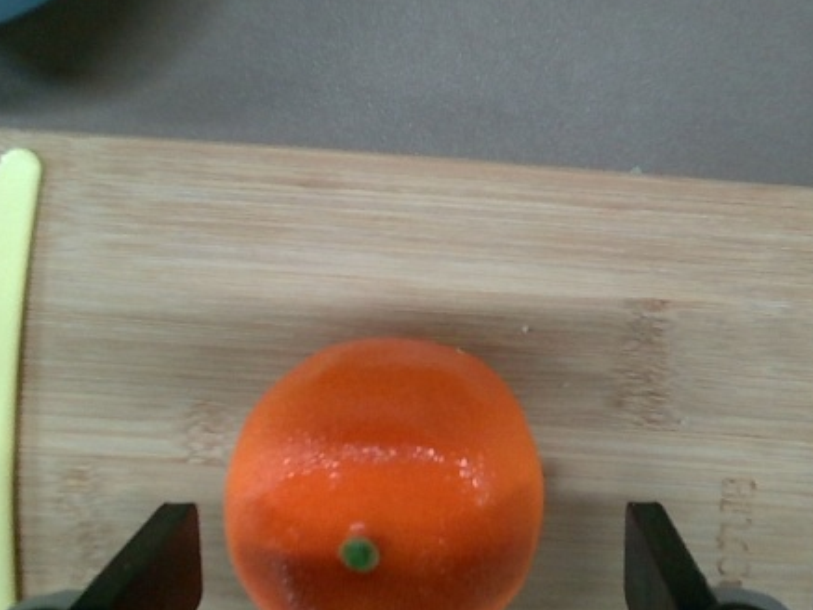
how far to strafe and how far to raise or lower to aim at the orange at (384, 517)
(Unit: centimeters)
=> Left by 0.5 cm / up by 0.8 cm.
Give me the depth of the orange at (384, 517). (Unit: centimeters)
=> 14.6 cm.
